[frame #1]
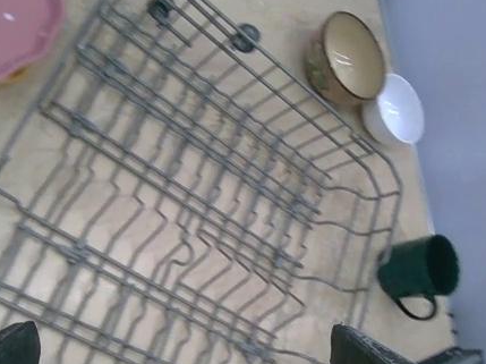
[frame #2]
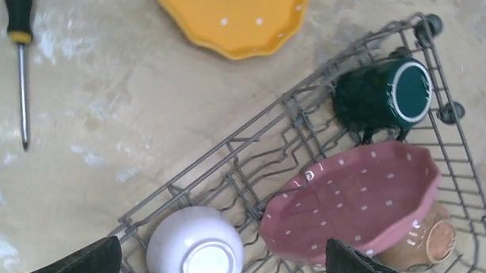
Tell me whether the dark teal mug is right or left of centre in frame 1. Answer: right
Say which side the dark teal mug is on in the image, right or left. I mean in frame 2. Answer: right
